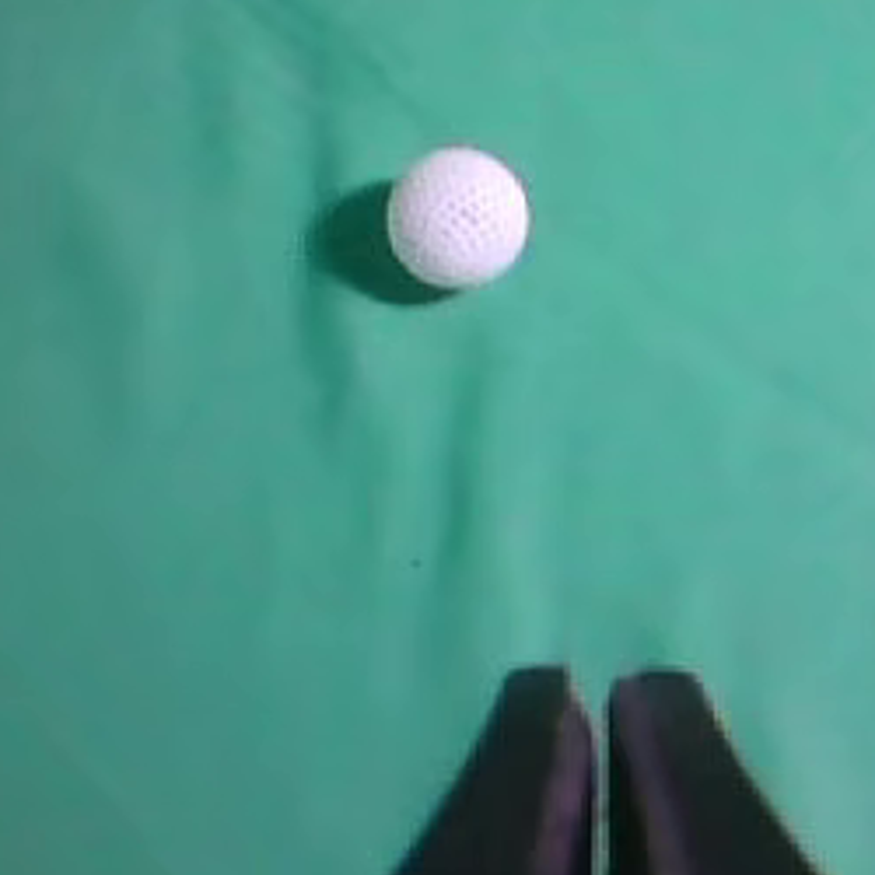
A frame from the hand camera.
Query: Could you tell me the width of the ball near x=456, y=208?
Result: Approx. 0.038 m
